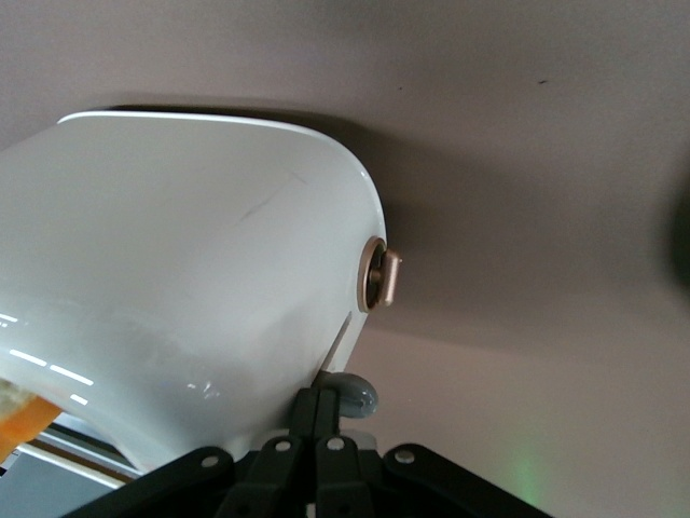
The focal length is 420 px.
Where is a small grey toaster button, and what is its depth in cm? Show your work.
Location: (390, 278)
Opposite edges: (370, 311), (384, 240)
Span in pixels = √((384 − 370)² + (311 − 240)²) = 72 px
True span ≈ 3.8 cm
Depth = focal length × true span / span in pixels = 420 × 3.8 / 72 = 22.2 cm
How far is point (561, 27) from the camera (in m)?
0.157
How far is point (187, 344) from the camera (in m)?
0.124
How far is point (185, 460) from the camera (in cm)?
10.1
